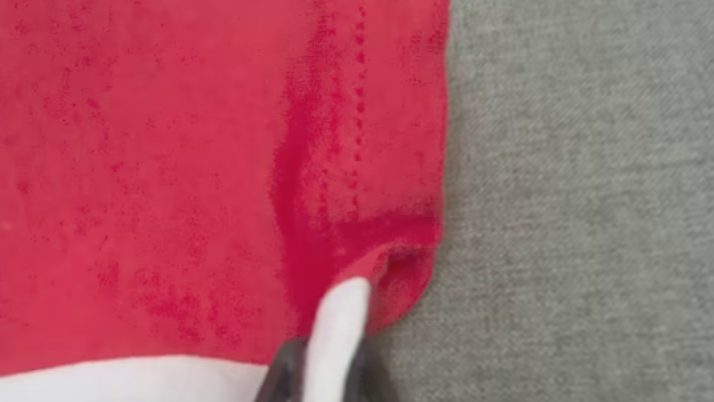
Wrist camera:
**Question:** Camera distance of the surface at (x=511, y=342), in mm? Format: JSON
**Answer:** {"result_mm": 102}

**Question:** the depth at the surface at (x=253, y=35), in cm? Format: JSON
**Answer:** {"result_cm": 10.6}

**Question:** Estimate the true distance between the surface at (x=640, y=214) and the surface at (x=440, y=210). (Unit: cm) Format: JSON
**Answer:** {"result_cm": 3.3}

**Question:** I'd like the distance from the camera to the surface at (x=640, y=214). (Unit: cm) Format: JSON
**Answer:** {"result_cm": 10.9}

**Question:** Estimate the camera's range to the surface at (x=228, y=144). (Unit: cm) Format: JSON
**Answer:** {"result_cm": 10.6}

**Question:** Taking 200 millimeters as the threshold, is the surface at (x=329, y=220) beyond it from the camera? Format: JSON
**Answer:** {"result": false}

